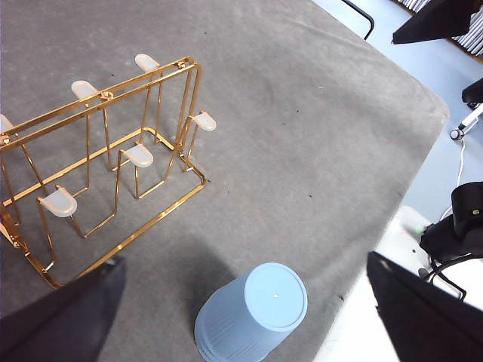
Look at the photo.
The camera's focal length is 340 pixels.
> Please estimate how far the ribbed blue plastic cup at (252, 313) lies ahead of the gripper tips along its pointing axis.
12.7 centimeters
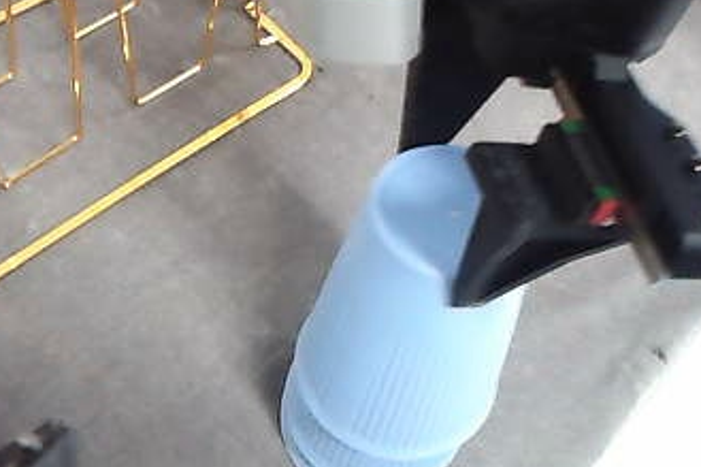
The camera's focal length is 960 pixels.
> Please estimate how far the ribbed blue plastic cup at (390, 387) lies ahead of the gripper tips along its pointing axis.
19.3 centimeters
